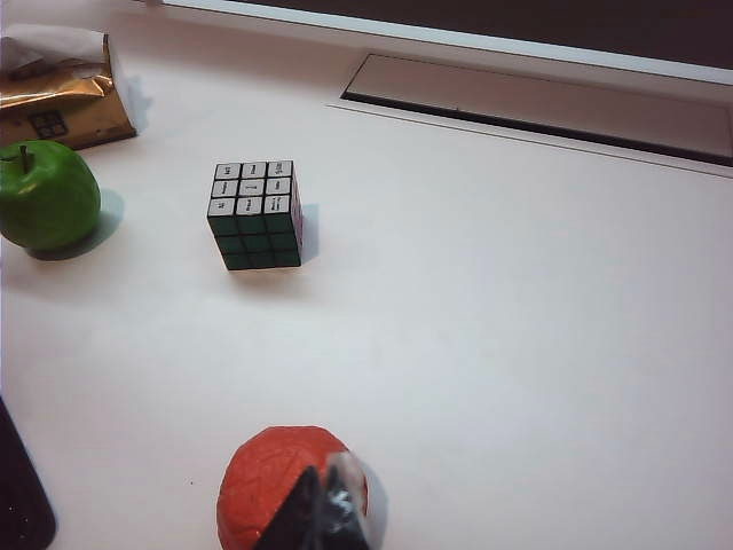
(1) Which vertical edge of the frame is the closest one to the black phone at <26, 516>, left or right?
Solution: left
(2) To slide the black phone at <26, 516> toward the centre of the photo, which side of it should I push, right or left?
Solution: left
